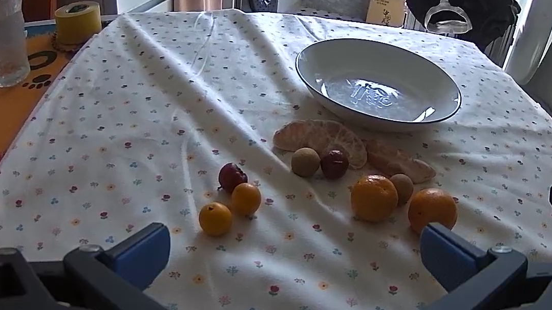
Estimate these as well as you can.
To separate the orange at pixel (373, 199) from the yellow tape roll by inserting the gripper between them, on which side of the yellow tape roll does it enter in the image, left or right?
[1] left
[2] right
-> [2] right
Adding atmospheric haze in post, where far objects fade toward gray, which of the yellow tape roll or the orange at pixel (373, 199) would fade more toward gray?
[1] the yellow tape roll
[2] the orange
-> [1] the yellow tape roll
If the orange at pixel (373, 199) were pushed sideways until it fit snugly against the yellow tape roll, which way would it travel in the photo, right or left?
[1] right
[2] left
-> [2] left
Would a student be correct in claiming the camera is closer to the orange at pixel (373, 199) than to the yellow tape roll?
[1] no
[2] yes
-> [2] yes
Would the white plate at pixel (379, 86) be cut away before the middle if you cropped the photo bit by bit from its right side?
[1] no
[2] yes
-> [2] yes
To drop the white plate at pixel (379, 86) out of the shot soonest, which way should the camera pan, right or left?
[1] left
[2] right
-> [1] left
